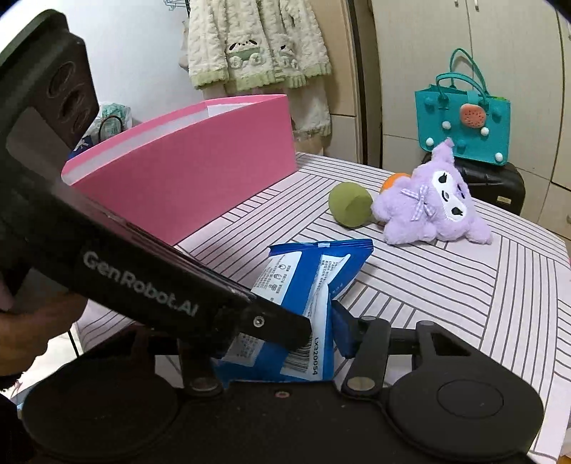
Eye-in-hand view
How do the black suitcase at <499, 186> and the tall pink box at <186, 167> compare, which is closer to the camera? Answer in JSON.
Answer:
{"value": "tall pink box"}
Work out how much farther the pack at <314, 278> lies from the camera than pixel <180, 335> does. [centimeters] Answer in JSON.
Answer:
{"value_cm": 9.6}
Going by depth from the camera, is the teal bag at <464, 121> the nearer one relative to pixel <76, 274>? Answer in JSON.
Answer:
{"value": false}
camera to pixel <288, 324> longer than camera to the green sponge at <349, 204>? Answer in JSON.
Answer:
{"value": false}
